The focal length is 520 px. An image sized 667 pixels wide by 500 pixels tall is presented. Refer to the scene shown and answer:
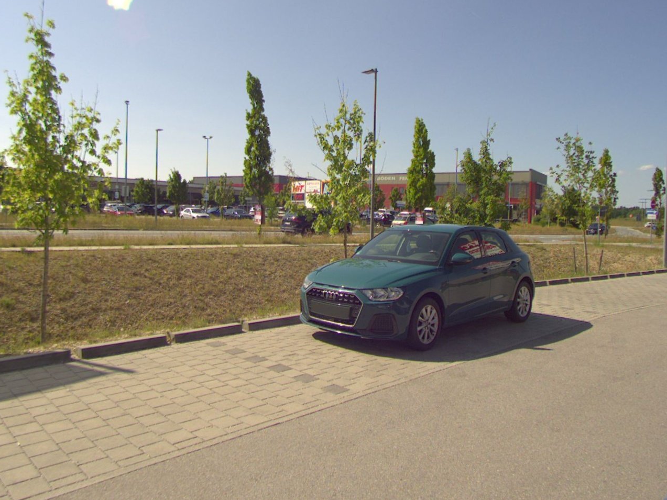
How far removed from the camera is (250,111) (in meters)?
22.8

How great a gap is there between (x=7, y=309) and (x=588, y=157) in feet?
74.5

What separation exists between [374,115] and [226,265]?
31.0ft

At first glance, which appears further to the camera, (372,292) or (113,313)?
(113,313)

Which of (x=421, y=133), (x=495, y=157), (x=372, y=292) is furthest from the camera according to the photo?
(x=421, y=133)

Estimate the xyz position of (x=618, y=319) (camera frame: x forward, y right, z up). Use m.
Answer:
(8.34, 4.24, -0.99)

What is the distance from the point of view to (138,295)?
41.5 ft

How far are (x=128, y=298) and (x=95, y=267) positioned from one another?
1419 millimetres

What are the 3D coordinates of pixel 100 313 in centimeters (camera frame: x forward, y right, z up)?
(1139, -526, -140)

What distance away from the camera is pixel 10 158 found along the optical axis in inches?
313

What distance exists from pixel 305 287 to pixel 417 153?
2406 centimetres

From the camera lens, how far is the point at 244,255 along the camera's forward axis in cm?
1669

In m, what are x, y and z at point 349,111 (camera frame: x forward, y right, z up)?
(14.24, 0.41, 3.66)

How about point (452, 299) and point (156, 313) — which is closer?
point (452, 299)

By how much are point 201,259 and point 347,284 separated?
10.2 m

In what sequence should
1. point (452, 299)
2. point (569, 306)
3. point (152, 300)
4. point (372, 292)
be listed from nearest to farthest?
point (372, 292) < point (452, 299) < point (569, 306) < point (152, 300)

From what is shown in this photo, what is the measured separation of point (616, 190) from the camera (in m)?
42.9

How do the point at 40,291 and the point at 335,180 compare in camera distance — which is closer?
the point at 40,291

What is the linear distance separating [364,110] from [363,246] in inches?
304

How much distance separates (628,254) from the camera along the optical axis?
26932 millimetres

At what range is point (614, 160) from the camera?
42.1m

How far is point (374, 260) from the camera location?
675 centimetres

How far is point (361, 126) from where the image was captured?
14.4 metres
